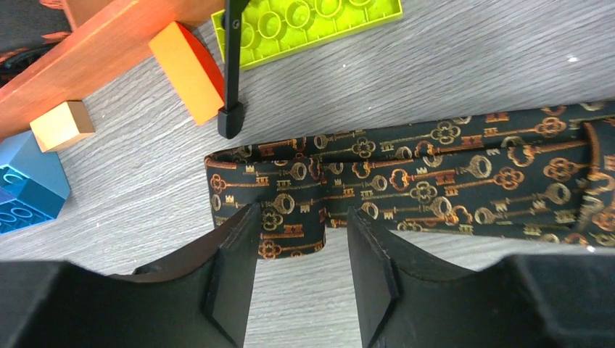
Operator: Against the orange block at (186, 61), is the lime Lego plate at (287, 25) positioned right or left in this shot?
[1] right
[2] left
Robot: [1] right
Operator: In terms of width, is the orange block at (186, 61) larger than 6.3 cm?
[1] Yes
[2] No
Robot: [2] No
